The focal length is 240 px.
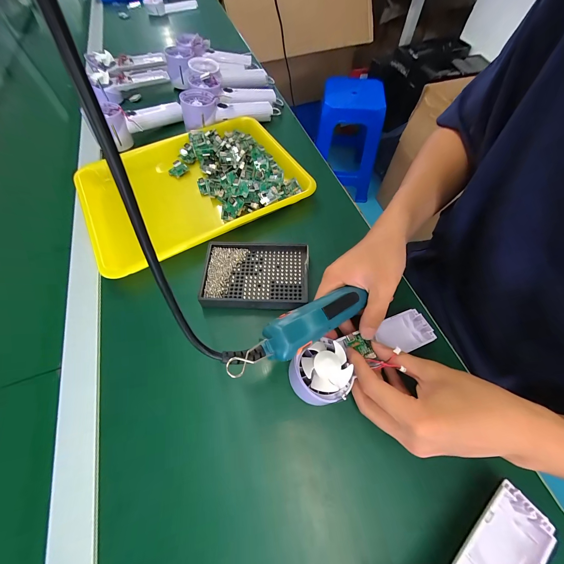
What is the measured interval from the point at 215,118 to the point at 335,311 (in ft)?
1.470

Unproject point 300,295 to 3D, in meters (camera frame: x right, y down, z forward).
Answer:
(0.024, 0.017, 0.311)

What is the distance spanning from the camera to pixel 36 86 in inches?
38.47

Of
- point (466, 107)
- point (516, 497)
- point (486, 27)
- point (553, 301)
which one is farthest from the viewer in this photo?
point (486, 27)

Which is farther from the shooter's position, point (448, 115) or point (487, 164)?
point (448, 115)

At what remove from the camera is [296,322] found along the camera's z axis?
20.4 cm

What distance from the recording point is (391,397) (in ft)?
0.671

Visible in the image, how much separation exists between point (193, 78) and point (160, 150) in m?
0.172

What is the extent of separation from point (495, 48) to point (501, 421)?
5.063 feet

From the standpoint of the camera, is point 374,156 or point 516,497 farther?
point 374,156

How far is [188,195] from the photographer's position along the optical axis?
40.8cm

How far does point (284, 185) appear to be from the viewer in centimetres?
40.6

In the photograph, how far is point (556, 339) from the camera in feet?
0.774

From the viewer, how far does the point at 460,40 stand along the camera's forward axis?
1120 millimetres

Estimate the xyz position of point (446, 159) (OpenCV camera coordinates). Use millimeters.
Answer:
(203, -152, 301)

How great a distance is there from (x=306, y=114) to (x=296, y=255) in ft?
4.541

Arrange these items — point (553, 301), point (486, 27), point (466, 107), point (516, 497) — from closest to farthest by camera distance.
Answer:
point (516, 497) < point (553, 301) < point (466, 107) < point (486, 27)

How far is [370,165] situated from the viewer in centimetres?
124.2

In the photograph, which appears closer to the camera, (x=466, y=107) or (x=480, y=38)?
(x=466, y=107)

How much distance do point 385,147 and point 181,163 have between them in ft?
3.753

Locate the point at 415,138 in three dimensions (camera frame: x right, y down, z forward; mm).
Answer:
(574, -614, 1045)

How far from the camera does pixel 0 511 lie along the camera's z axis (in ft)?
1.155

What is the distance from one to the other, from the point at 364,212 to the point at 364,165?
245mm
